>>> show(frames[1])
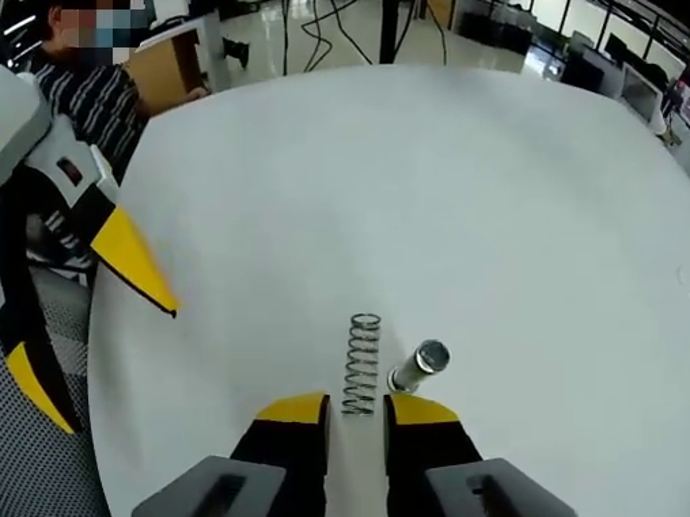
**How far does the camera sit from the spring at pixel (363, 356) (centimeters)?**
I'd say 14.2 cm.

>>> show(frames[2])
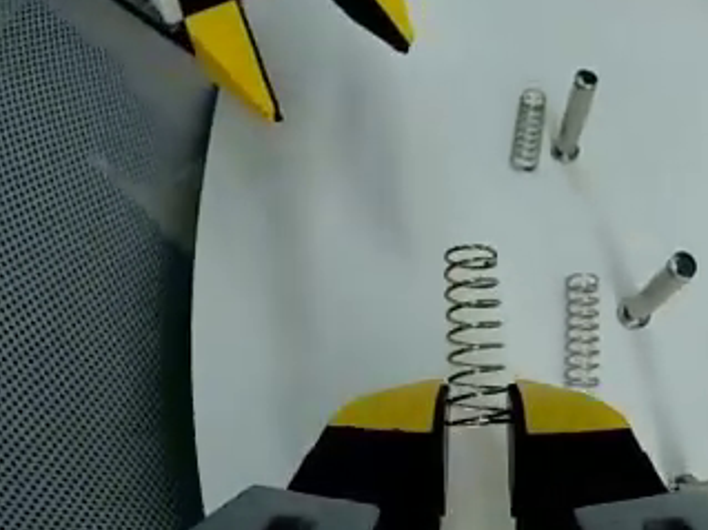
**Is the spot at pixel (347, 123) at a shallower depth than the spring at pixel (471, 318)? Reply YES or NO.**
NO

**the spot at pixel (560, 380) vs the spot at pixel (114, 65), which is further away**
The farther one is the spot at pixel (114, 65).

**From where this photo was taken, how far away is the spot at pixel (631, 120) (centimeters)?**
23.9 cm from the camera.

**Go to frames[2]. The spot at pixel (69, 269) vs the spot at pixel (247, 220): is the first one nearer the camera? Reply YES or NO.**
YES

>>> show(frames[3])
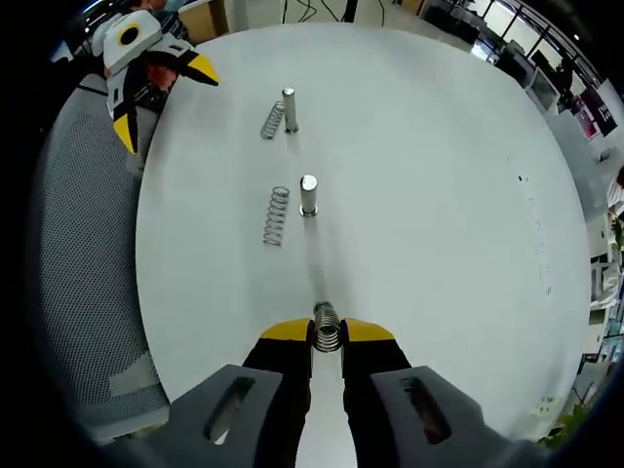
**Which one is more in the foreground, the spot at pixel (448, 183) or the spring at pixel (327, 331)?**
the spring at pixel (327, 331)

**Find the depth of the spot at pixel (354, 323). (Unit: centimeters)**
It's roughly 10.4 cm from the lens.

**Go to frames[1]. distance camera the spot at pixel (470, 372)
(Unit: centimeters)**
Looks like 13.5 cm.

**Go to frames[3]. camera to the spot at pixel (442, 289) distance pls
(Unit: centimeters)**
I'd estimate 17.8 cm.

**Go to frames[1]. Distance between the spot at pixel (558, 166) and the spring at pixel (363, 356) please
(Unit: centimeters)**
Just about 28.7 cm.

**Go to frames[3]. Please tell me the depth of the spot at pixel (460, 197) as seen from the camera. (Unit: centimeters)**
Its depth is about 20.5 cm.

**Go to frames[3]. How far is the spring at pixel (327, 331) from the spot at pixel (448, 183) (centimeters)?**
Straight line: 21.2 cm.

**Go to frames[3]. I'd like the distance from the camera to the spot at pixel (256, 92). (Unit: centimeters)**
Somewhere near 23.0 cm.

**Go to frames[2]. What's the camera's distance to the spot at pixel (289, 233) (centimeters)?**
Estimated at 24.6 cm.

